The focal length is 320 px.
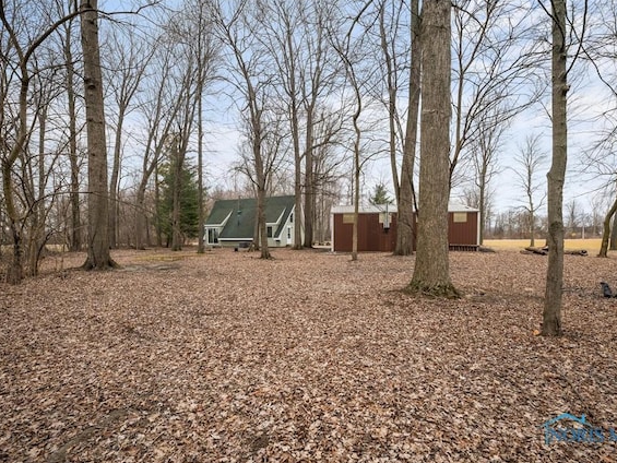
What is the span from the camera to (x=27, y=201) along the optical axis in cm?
630

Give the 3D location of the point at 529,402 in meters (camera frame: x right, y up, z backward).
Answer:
(1.58, -1.22, -2.29)

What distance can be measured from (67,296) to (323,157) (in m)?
21.0

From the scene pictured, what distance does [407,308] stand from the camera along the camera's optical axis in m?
4.63

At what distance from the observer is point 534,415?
2.14 meters

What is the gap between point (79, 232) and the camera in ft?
54.2

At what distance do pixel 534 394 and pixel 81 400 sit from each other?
3.39m

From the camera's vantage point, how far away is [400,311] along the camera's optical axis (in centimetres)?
449

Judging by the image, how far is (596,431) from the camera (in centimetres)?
199

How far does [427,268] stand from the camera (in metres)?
5.22

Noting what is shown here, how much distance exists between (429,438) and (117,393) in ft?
7.53

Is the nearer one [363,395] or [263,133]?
[363,395]

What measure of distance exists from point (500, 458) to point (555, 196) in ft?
8.95

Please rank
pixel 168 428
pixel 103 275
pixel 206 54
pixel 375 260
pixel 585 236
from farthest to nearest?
pixel 585 236 → pixel 206 54 → pixel 375 260 → pixel 103 275 → pixel 168 428

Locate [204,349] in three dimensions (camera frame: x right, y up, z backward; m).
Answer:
(-1.07, -1.22, -3.34)

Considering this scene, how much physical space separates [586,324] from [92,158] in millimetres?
9945

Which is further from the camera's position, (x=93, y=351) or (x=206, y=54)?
(x=206, y=54)

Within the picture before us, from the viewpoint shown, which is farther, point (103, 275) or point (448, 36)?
point (103, 275)

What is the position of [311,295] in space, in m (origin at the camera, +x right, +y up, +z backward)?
(0.06, -1.12, -5.67)

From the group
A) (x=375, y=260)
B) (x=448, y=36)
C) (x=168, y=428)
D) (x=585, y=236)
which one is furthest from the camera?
(x=585, y=236)

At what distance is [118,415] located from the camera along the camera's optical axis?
2.25 meters

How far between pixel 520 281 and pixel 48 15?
12400 millimetres

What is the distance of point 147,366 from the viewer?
9.75 feet
